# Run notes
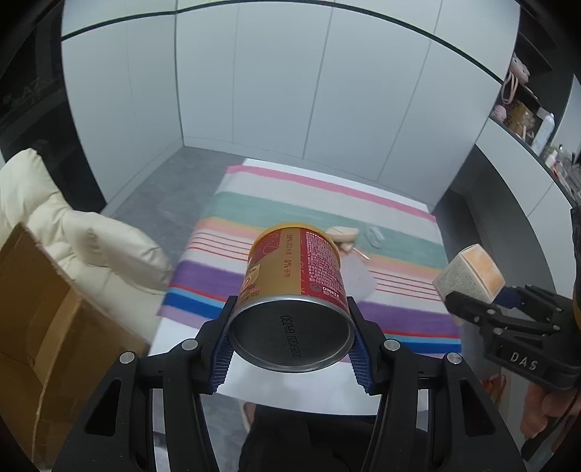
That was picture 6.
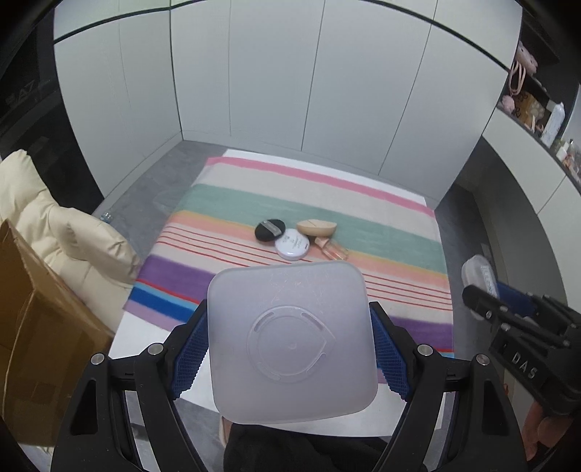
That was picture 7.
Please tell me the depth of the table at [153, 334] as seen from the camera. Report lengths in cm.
I'd say 26.4 cm.
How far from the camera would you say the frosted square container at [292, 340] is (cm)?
I'd say 9.4 cm.
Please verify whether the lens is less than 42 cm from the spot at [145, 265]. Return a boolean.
true
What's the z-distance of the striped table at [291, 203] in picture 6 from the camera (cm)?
Close to 48.3 cm.
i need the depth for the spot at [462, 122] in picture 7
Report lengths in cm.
The spot at [462, 122] in picture 7 sits about 71.0 cm away.
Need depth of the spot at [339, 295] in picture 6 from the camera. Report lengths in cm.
It's about 8.9 cm away.
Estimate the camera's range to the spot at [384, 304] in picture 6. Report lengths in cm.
The depth is 36.4 cm.
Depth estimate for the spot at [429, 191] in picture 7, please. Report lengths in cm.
The spot at [429, 191] in picture 7 sits about 110.2 cm away.
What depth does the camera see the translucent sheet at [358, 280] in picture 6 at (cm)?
The camera is 36.0 cm from the translucent sheet at [358, 280] in picture 6.
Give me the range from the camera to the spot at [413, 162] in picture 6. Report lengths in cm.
Somewhere near 104.8 cm.
